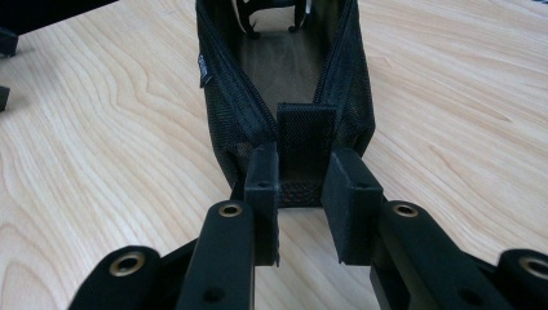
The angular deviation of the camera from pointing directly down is 38°.
